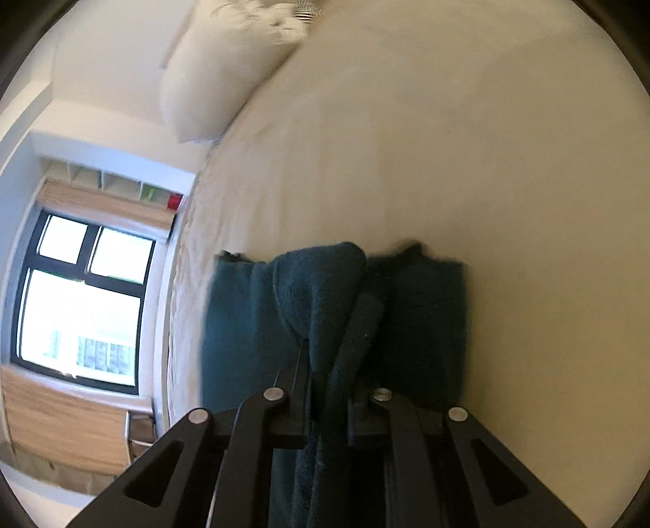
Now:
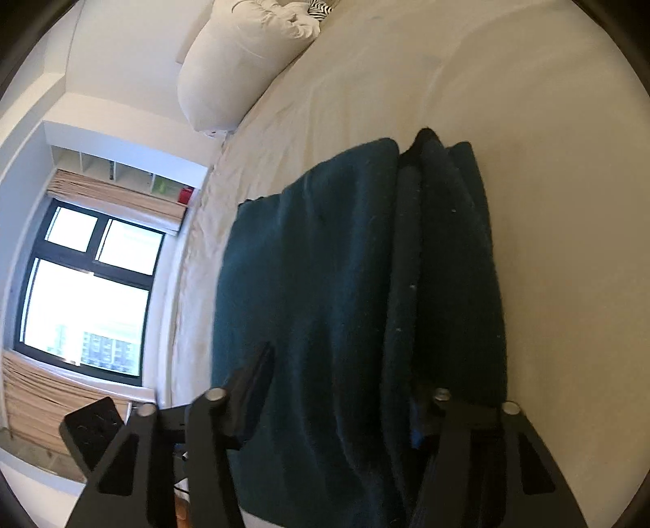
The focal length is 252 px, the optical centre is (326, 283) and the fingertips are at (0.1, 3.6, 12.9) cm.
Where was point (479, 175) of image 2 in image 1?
[464, 297]
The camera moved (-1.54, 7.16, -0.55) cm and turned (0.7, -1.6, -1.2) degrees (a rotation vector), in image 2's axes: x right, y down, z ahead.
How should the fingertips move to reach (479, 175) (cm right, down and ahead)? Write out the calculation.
Same point in image 1: (464, 297)
Lens distortion: too large to triangulate
Depth by eye ≈ 11.2 cm
Right of the camera ≈ 8.5 cm
Down from the camera ≈ -6.0 cm
Offset = (right, down, depth) - fingertips = (8.5, -6.0, 11.2) - (0.1, 3.6, 12.9) = (8.4, -9.6, -1.7) cm
If I closed now, would that point be between the fingertips? no
